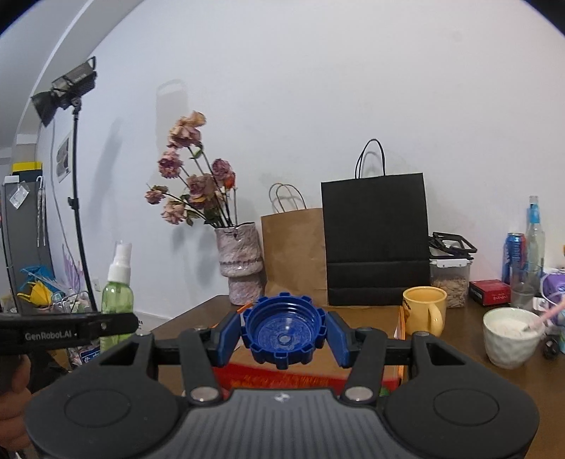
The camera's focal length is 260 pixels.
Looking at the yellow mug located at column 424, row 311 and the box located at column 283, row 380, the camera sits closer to the box.
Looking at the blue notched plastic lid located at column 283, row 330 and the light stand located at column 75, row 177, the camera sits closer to the blue notched plastic lid.
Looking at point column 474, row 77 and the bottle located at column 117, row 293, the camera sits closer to the bottle located at column 117, row 293.
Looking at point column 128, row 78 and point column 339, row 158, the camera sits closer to point column 339, row 158.
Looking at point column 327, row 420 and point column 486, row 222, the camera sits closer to point column 327, row 420.
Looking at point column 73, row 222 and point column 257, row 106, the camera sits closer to point column 257, row 106.
